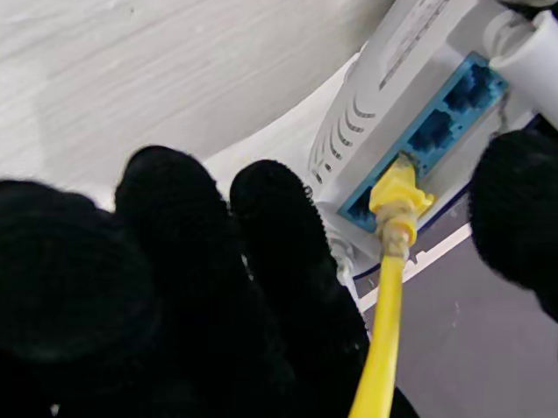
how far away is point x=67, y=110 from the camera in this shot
14.8 centimetres from the camera.
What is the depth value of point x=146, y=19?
Roughly 14.1 centimetres from the viewpoint.
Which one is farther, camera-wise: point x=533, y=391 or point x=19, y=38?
Looks like point x=533, y=391.
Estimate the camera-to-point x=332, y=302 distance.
Maybe 10.8 centimetres.
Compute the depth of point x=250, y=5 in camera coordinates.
About 16.4 centimetres from the camera.
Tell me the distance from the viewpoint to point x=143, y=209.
It's 9.1 centimetres away.
